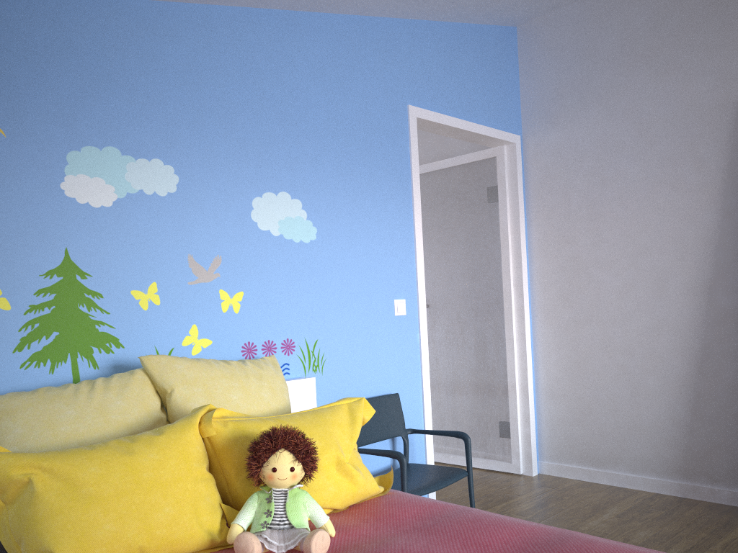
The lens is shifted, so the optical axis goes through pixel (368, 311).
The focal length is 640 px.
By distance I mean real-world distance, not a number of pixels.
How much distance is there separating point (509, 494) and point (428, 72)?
2.37 meters

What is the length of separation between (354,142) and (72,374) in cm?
164

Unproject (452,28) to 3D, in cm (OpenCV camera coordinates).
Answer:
(47, -159, 357)

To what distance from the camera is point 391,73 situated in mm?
3216

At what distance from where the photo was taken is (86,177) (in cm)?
216

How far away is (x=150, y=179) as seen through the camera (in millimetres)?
2312

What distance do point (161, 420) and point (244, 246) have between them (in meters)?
0.86

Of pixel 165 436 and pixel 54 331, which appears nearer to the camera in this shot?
pixel 165 436

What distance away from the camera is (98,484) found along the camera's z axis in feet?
4.95

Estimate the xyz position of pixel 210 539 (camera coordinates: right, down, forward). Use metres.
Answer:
(-0.41, 0.58, 1.63)

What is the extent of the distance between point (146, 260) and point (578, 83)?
2751 mm

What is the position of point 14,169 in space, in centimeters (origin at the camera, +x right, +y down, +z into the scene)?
(-111, -45, 200)

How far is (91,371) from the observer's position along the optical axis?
7.03 ft

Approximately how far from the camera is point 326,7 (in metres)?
2.85

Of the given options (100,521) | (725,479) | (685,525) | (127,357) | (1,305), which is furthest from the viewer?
(725,479)

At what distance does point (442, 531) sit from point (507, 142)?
2823mm

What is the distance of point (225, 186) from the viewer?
2.53 meters

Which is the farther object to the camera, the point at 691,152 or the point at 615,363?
the point at 615,363

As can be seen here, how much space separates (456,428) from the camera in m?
4.32

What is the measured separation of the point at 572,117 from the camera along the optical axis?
378 cm

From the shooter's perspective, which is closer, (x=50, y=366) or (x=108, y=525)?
(x=108, y=525)

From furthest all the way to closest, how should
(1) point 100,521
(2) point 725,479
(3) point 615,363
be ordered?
(3) point 615,363
(2) point 725,479
(1) point 100,521

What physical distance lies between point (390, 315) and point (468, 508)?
1.32 metres
